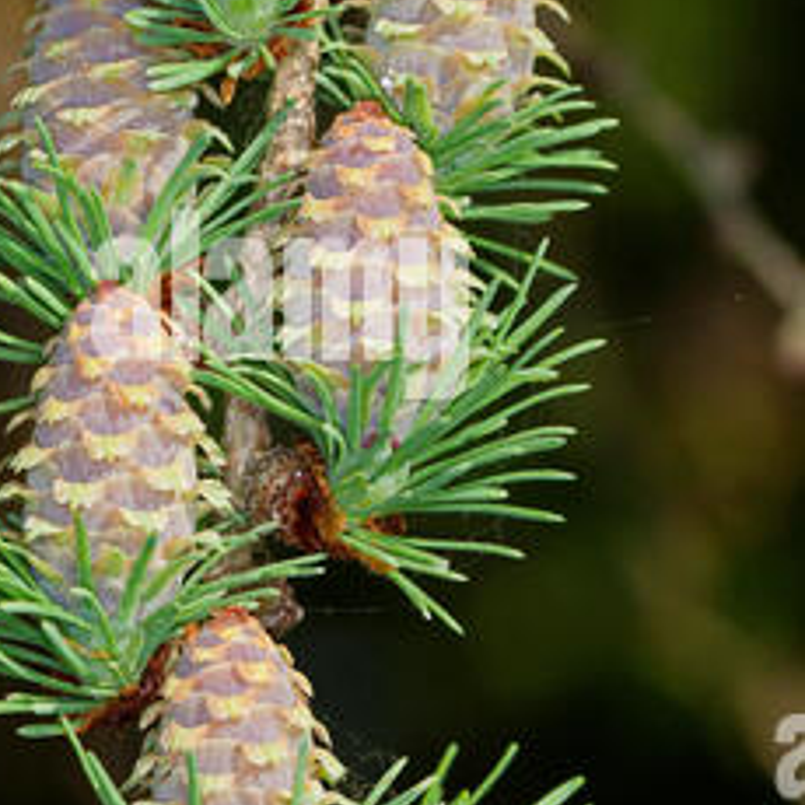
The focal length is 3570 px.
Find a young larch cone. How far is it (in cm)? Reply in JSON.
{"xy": [110, 442], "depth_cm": 32.0}
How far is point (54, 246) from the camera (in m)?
0.33
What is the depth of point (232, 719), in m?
0.32
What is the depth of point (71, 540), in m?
0.32
